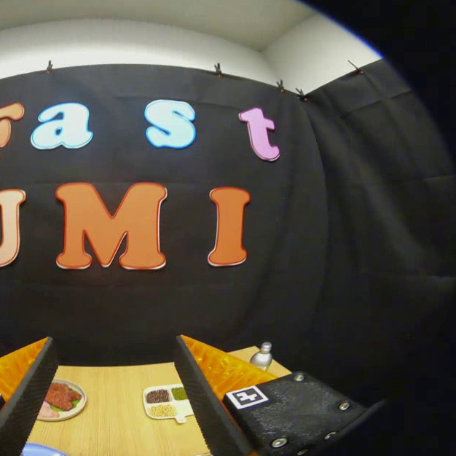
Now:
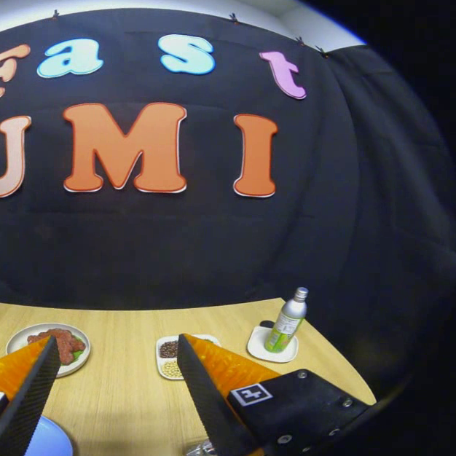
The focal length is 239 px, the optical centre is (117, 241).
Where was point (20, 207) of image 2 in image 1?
[15, 276]
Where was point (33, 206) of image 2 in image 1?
[27, 277]
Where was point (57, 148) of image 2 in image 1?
[50, 224]
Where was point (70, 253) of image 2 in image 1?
[61, 319]
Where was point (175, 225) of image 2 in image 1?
[156, 294]
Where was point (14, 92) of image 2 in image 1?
[9, 161]
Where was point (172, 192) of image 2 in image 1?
[153, 268]
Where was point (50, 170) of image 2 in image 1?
[42, 241]
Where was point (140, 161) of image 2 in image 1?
[125, 241]
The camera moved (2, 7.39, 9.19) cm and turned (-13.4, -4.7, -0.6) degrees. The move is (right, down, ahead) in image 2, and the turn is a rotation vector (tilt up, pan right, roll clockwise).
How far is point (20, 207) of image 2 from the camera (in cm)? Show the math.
Same point in image 1: (15, 276)
Lens distortion: too large to triangulate
Estimated depth: about 72.2 cm
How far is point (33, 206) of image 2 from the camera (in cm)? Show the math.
Same point in image 1: (27, 277)
Lens distortion: too large to triangulate
Estimated depth: about 71.3 cm
